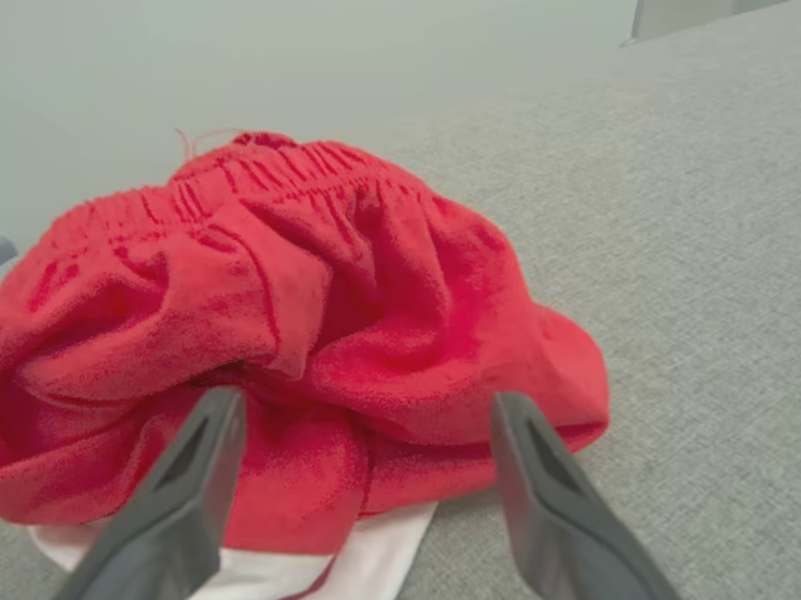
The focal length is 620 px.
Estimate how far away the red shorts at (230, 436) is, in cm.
15.0
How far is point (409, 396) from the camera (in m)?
0.15
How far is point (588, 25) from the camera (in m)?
0.91
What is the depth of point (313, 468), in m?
0.15
